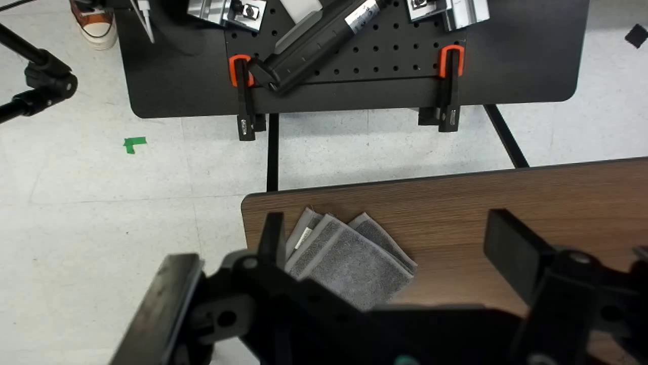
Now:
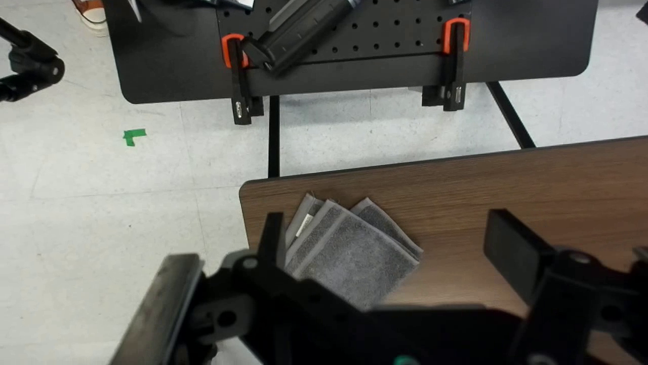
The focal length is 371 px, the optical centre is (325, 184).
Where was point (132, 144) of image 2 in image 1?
[133, 151]
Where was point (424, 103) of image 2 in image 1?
[420, 122]
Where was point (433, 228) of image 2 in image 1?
[427, 243]
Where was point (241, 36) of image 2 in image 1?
[247, 57]
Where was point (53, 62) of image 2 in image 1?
[68, 78]
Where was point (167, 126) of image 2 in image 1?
[168, 135]
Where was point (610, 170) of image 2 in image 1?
[596, 190]
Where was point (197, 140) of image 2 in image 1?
[197, 149]
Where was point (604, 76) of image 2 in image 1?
[594, 96]
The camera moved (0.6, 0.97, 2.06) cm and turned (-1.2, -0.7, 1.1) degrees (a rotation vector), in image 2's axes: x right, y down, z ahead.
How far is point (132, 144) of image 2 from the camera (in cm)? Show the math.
In image 1: (133, 151)
Lens distortion: small
Without the rotation = (133, 151) rotated by (1.2, 0.7, -1.1) degrees = (138, 147)
Parallax in x = 138 − 132 = 6 px, too small to triangulate
Estimated depth ≈ 126.4 cm
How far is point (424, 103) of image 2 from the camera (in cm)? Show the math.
In image 1: (420, 122)
Lens distortion: small
Without the rotation = (420, 122) rotated by (1.2, 0.7, -1.1) degrees = (424, 112)
Parallax in y = 112 − 103 = 9 px, too small to triangulate
Estimated depth ≈ 55.8 cm
